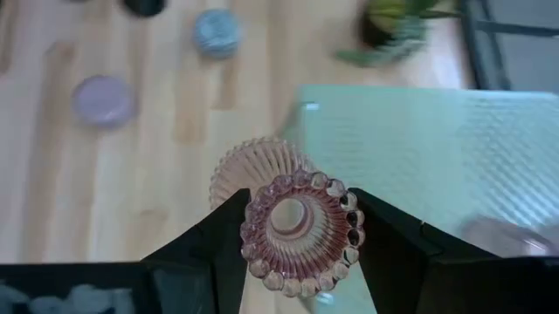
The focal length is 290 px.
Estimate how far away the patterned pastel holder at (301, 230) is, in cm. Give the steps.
Actual size ≈ 3.5 cm
Edge pixels: (249, 264), (319, 171)
Apparent size = √((319 − 249)² + (264 − 171)²) = 116 px
Distance = focal length × actual size / apparent size = 290 × 3.5 / 116 = 8.8 cm
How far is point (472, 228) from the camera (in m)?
0.268
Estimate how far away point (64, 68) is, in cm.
38.0
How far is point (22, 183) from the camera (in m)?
0.337
